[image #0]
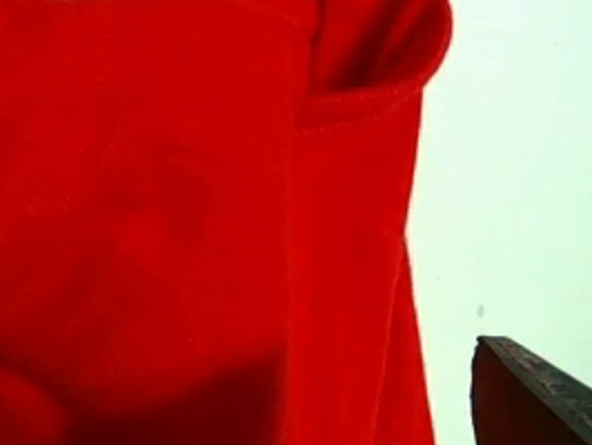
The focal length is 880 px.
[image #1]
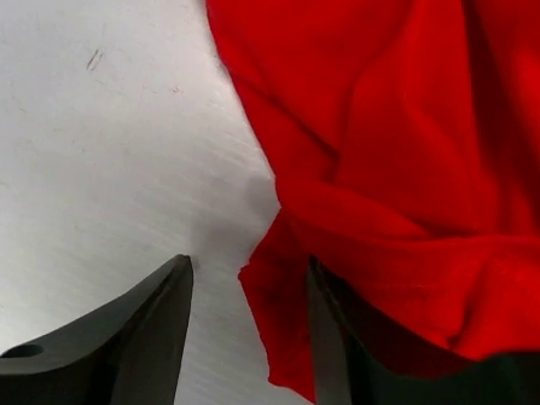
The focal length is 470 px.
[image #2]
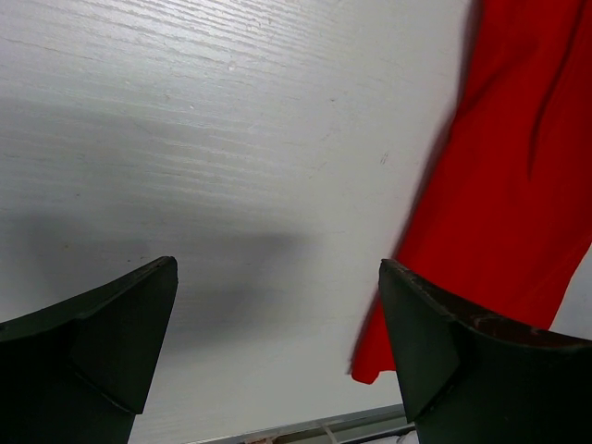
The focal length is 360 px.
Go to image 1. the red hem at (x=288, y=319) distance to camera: 151 mm
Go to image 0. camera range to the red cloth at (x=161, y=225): 159 mm
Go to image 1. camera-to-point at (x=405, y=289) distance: 139 mm
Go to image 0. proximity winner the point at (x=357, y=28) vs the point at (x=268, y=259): the point at (x=268, y=259)
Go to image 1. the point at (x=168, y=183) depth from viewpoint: 147 mm
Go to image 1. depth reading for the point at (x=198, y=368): 157 mm
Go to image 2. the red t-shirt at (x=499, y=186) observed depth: 241 mm
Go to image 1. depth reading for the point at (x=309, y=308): 125 mm
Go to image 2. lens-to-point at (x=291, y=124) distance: 181 mm
